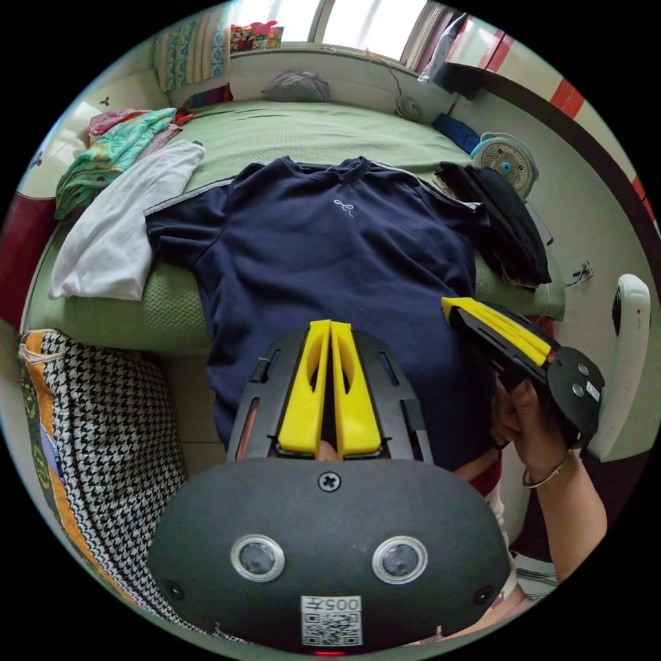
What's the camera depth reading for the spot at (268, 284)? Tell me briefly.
Roughly 9.7 inches.
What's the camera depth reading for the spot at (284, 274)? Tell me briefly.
10.0 inches, roughly.
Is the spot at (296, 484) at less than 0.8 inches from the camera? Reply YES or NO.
NO
